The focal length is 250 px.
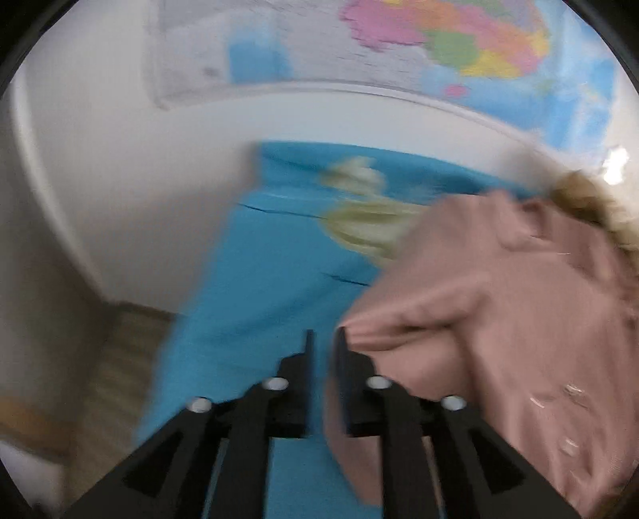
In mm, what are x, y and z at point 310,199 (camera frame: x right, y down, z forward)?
(-14, -106, 340)

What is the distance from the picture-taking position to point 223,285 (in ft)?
0.77

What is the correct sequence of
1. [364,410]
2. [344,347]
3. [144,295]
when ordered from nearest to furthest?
1. [364,410]
2. [344,347]
3. [144,295]

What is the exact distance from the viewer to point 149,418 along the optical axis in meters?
0.14

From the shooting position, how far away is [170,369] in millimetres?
172

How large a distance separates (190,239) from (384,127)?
20.07 inches

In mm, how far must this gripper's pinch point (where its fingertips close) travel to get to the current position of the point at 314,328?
78

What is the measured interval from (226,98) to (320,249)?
0.31m

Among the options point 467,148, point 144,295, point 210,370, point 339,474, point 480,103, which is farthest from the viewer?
point 144,295

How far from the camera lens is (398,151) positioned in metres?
0.35

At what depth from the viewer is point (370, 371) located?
0.285 feet

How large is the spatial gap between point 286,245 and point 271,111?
0.24 metres

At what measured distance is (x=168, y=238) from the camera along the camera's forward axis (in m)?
0.56

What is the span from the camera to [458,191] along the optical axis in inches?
14.05

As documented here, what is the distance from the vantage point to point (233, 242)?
27.4 cm

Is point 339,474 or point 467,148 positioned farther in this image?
point 467,148

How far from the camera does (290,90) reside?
295 millimetres

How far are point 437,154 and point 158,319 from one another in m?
1.22

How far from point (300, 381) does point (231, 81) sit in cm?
42.2

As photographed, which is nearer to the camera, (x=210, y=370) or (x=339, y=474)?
(x=339, y=474)

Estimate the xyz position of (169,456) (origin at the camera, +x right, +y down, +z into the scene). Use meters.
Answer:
(-0.043, 0.053, 0.044)

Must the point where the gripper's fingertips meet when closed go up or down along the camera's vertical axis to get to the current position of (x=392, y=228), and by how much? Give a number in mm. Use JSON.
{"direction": "up", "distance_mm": 90}

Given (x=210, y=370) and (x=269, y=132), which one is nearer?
(x=210, y=370)

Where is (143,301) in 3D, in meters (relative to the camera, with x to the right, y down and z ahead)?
(-0.800, 0.130, 0.887)

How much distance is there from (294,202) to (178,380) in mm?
265

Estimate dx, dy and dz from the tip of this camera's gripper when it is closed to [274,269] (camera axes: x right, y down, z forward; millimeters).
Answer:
(-46, -38, 118)

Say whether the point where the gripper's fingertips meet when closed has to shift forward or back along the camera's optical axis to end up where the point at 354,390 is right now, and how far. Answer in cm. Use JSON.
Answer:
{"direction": "back", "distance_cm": 5.3}
